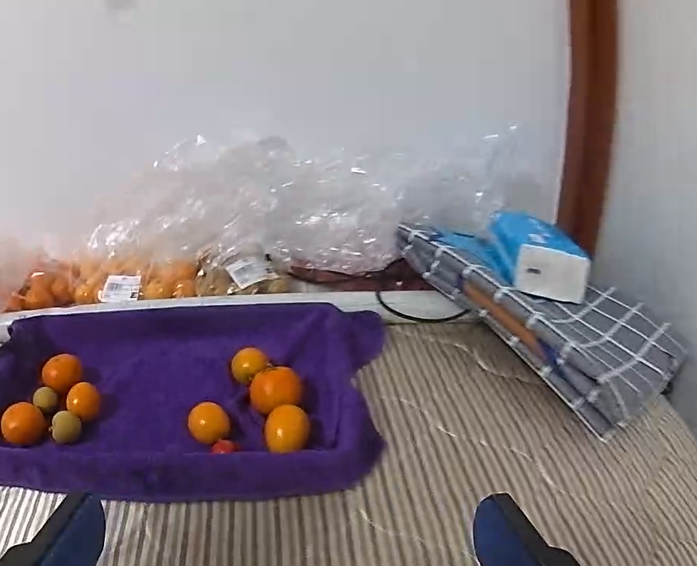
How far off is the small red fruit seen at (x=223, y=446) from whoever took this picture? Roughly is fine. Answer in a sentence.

The z-distance from the camera to the small red fruit seen at (x=223, y=446) is 0.32 meters.

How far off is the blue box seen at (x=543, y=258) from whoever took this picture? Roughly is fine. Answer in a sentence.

The z-distance from the camera to the blue box seen at (x=543, y=258) is 0.49 meters.

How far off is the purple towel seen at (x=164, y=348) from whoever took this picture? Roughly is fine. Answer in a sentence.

The z-distance from the camera to the purple towel seen at (x=164, y=348) is 0.45 meters.

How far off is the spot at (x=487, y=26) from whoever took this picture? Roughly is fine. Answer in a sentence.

The z-distance from the camera to the spot at (x=487, y=26) is 0.58 meters.

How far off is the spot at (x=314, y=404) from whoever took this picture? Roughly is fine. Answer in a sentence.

The z-distance from the camera to the spot at (x=314, y=404) is 0.39 meters.

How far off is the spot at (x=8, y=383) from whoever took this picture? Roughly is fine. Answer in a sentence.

The z-distance from the camera to the spot at (x=8, y=383) is 0.36 meters.

